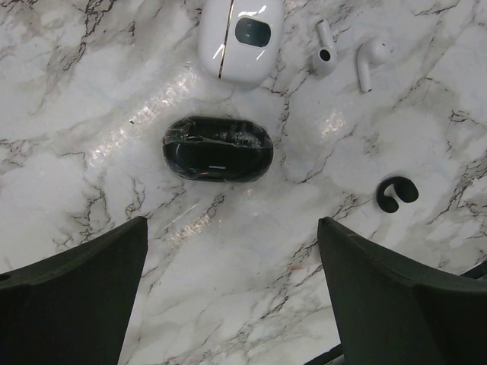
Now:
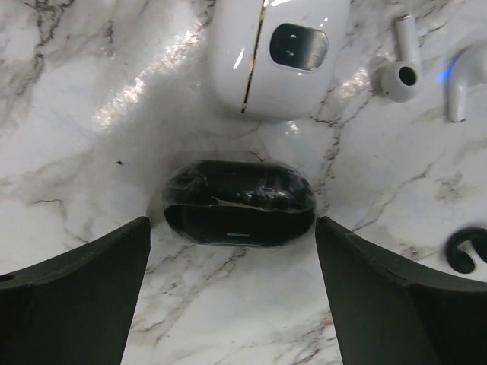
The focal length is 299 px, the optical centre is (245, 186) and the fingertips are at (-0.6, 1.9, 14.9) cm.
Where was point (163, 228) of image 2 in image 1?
[160, 177]
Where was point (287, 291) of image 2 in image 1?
[258, 236]
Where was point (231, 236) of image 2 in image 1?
[212, 168]
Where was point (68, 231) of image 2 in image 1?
[86, 180]
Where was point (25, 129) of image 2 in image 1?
[65, 96]
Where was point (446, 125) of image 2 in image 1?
[361, 96]
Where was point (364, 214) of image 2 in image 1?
[312, 166]
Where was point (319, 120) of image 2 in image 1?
[273, 91]
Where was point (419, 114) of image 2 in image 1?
[341, 88]
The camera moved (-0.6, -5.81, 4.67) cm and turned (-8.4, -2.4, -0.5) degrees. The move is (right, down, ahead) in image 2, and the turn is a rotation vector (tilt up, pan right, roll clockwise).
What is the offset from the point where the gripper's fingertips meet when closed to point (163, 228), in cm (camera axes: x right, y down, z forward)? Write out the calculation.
Match in image 1: (160, 177)
Lens distortion: small
Corrected for the turn = (160, 177) rotated by (8.4, 2.4, 0.5) degrees = (172, 132)
Shift in y = 132 − 228 = -96 px
Pixels from centre = 132 − 186 = -54 px
Depth = (focal length × move down − pixels from centre × move ahead) / shift = (299 × (-5.81) − (-54) × 4.67) / (-96) = (-1737.19 − (-252.18)) / (-96) = -1485.01 / (-96) = 15.5 cm
Right of the camera = (x − centre x) × depth / focal length = (163 − 245) × 15.5 / 299 = -4.3 cm
Down from the camera = (y − centre y) × depth / focal length = (228 − 186) × 15.5 / 299 = 2.2 cm
From the fingertips = (right, down, depth) − fingertips = (-4.3, 2.2, 15.5) − (-0.6, 1.9, 14.9) = (-3.7, 0.3, 0.6) cm
Is that point where the fingertips would close? maybe
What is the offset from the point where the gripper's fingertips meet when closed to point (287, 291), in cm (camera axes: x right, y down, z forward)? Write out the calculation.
Match in image 1: (258, 236)
Lens distortion: small
Corrected for the turn = (258, 236) rotated by (8.4, 2.4, 0.5) degrees = (270, 192)
Shift in y = 192 − 291 = -99 px
Pixels from centre = 192 − 186 = 6 px
Depth = (focal length × move down − pixels from centre × move ahead) / shift = (299 × (-5.81) − 6 × 4.67) / (-99) = (-1737.19 − 28.02) / (-99) = -1765.21 / (-99) = 17.8 cm
Right of the camera = (x − centre x) × depth / focal length = (287 − 245) × 17.8 / 299 = 2.5 cm
Down from the camera = (y − centre y) × depth / focal length = (291 − 186) × 17.8 / 299 = 6.3 cm
From the fingertips = (right, down, depth) − fingertips = (2.5, 6.3, 17.8) − (-0.6, 1.9, 14.9) = (3.1, 4.4, 2.9) cm
Is that point where the fingertips would close? no
